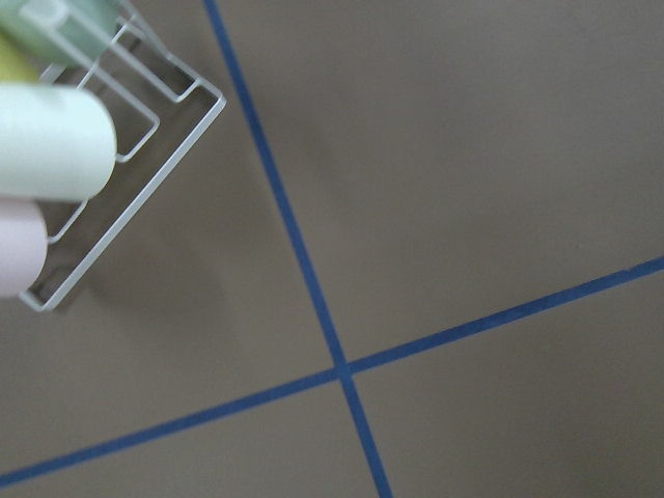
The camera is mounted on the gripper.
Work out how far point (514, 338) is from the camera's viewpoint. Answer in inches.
roughly 14.5 in

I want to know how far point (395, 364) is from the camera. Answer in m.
roughly 0.370 m

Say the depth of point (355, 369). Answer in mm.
roughly 370 mm

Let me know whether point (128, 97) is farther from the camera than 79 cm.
no

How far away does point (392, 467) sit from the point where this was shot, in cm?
roughly 36.3 cm

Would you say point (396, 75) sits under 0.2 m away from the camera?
no

